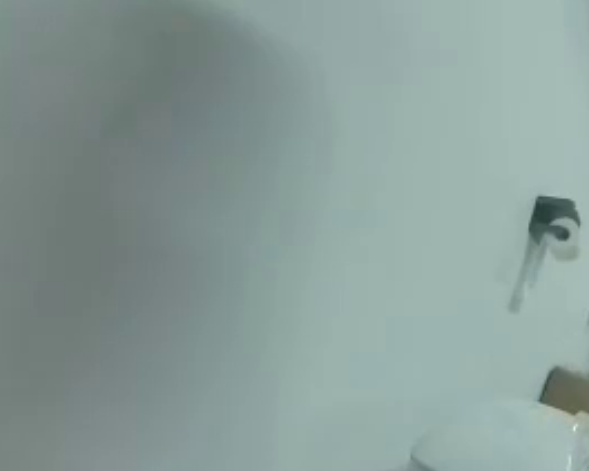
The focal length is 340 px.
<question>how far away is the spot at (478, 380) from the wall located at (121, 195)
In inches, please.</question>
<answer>31.3in</answer>
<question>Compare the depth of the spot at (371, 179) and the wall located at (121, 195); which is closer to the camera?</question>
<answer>the wall located at (121, 195)</answer>
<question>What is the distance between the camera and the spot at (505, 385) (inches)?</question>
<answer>31.3in</answer>
